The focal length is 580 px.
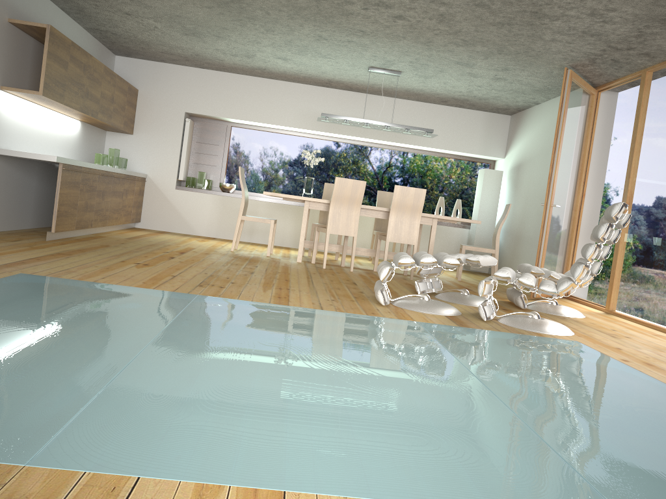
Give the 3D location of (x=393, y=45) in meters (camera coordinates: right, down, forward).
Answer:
(0.63, -1.96, 6.04)

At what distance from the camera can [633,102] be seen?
59.7 ft

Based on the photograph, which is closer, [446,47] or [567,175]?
[446,47]

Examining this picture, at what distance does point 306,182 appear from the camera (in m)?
7.04

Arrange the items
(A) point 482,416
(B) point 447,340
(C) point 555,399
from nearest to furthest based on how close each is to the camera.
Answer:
1. (A) point 482,416
2. (C) point 555,399
3. (B) point 447,340

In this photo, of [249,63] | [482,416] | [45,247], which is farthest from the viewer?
[249,63]

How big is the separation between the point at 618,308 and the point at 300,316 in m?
3.71

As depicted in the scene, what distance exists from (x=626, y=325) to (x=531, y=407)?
330 cm

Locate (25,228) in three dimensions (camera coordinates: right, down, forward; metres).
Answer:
(-3.32, -0.04, 6.24)

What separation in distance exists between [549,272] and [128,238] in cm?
460

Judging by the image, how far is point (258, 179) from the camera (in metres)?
9.03

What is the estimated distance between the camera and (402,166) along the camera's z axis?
9185mm

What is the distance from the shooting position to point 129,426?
5.15ft

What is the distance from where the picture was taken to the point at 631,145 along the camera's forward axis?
574cm

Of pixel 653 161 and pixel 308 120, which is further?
pixel 308 120

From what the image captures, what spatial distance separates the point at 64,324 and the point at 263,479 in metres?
1.55

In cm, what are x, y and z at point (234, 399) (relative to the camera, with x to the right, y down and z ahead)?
(-32, 55, 188)

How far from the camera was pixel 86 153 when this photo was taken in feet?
25.4

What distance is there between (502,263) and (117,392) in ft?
23.9

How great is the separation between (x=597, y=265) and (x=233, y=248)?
3.98m

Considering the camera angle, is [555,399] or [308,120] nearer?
[555,399]

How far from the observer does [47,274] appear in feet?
12.1

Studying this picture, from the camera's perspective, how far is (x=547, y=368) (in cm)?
296
